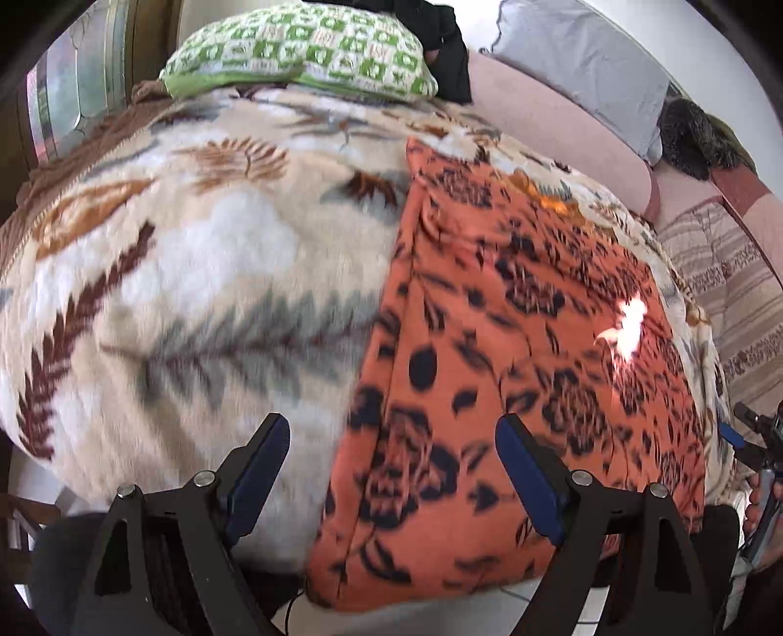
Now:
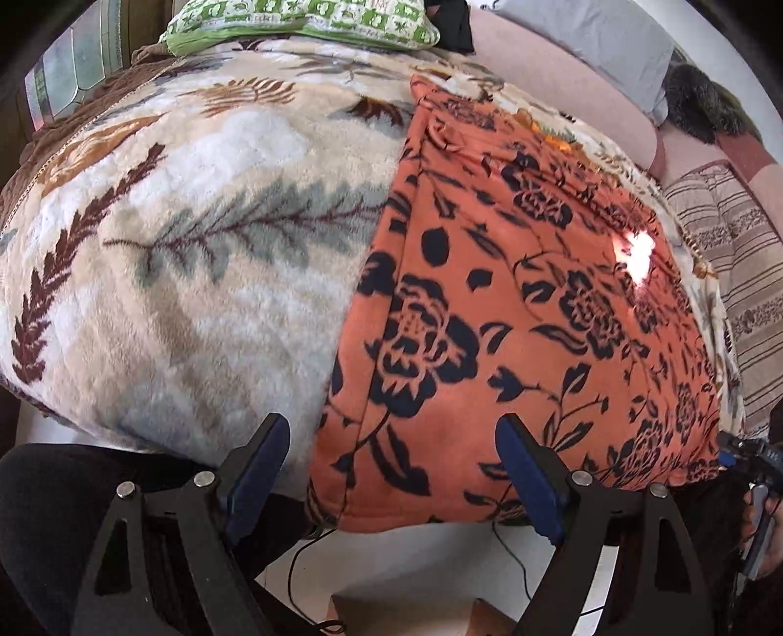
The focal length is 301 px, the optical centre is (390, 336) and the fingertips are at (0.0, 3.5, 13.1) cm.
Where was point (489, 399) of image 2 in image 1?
[466, 511]
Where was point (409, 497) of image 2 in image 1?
[394, 587]
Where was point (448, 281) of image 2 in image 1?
[433, 406]
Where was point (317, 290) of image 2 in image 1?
[310, 423]
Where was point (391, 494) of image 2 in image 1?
[378, 586]
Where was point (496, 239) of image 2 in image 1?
[484, 349]
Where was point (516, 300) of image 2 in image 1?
[498, 415]
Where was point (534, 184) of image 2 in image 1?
[527, 273]
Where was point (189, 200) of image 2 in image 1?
[181, 309]
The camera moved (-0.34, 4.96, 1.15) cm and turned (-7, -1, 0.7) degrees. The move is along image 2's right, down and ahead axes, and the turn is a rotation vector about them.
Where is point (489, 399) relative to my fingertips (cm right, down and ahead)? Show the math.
In image 1: (466, 511)
Lens distortion: too large to triangulate
Depth ~ 14.8 cm
Right of the camera ~ 5.1 cm
Down from the camera ~ 3.3 cm
From the fingertips = (right, down, depth) - fingertips = (5.1, 3.3, 14.8) - (0.0, 3.5, 13.1) = (5.1, -0.2, 1.7) cm
If I closed now, would that point be between the fingertips? no
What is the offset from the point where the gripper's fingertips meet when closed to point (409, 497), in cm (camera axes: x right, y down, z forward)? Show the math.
In image 1: (394, 587)
Lens distortion: too large to triangulate
Depth ~ 13.8 cm
Right of the camera ~ 1.0 cm
Down from the camera ~ 8.2 cm
From the fingertips = (right, down, depth) - fingertips = (1.0, 8.2, 13.8) - (0.0, 3.5, 13.1) = (1.0, 4.7, 0.7) cm
If I closed now, would that point be between the fingertips? no
